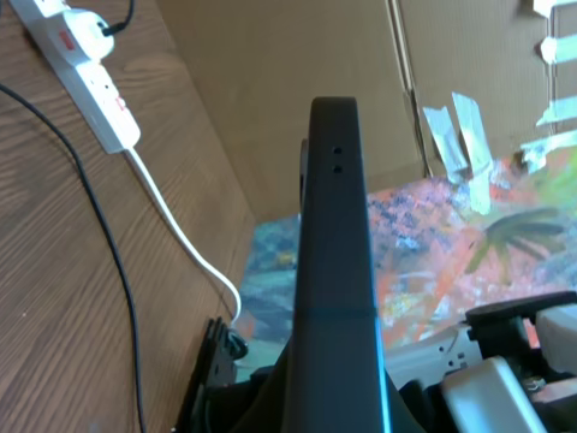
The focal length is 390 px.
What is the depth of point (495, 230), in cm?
105.8
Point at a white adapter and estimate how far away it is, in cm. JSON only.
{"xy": [64, 28], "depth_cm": 38.1}
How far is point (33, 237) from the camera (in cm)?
33.7
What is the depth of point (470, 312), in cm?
47.1
